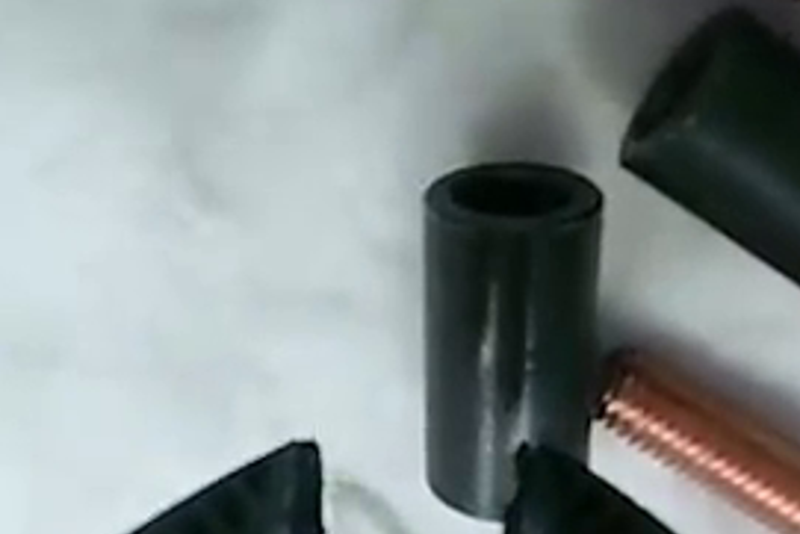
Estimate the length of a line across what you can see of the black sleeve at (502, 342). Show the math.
True size ≈ 1.7 cm
Endpoints: (423, 342), (594, 342)
Size in the image = 594 − 423 = 171 px
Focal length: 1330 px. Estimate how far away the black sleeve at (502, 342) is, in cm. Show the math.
Depth = focal length × true size ÷ size in the image = 1330 × 1.7 ÷ 171 = 13.2 cm
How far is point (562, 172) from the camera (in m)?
0.13
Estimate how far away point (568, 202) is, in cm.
13.0
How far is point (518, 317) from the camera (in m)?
0.13
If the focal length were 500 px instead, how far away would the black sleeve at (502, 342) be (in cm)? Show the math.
Depth = focal length × true size ÷ size in the image = 500 × 1.7 ÷ 171 = 5.0 cm
